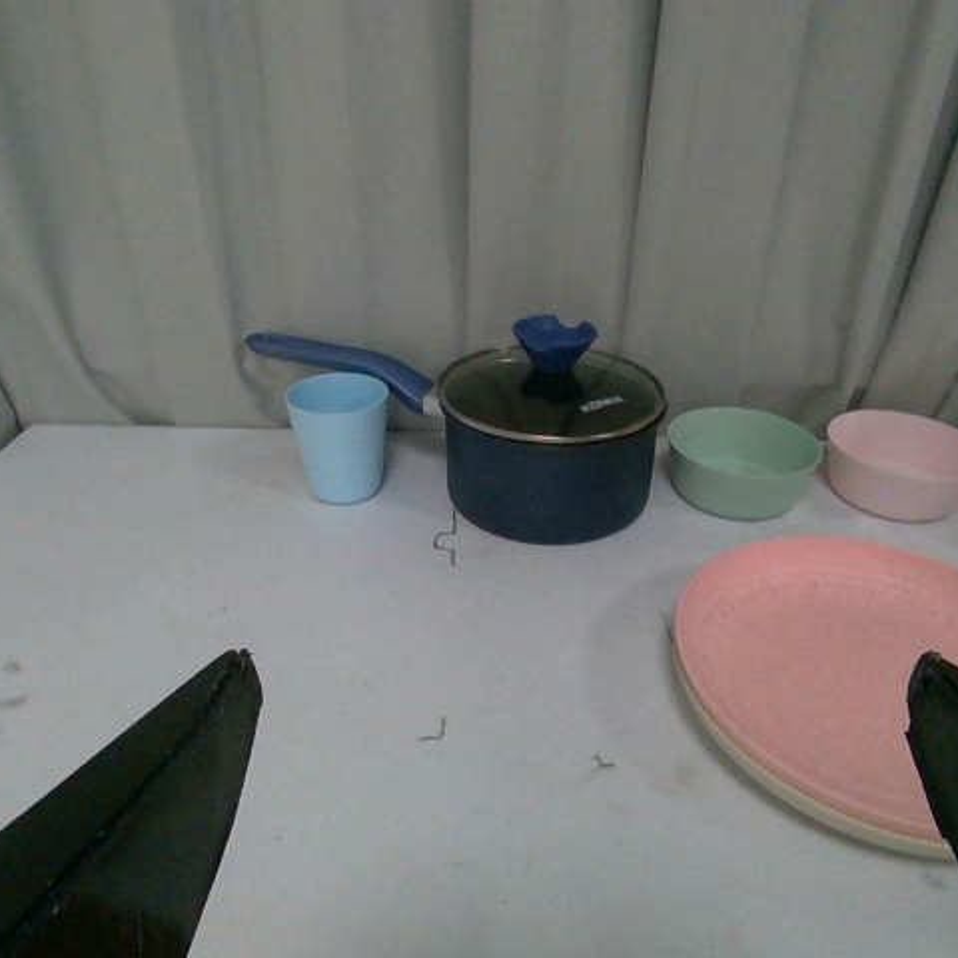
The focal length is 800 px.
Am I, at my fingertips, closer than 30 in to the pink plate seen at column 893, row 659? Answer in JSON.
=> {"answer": true}
